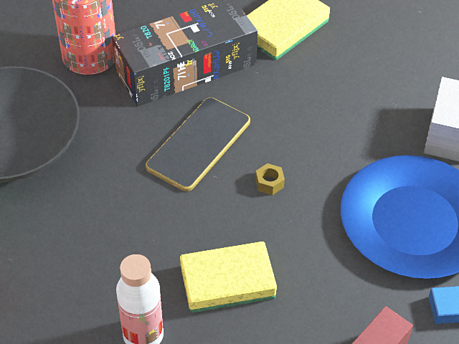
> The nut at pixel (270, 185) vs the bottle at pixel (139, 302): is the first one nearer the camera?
nope
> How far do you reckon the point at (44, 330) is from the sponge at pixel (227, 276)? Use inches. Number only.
8.3
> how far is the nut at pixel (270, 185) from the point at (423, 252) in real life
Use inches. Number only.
7.8
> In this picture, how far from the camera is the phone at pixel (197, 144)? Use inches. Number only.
48.3
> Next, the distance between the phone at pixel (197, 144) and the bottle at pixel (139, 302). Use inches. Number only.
11.9
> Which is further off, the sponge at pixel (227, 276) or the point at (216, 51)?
point at (216, 51)
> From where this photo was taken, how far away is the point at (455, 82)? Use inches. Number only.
48.4
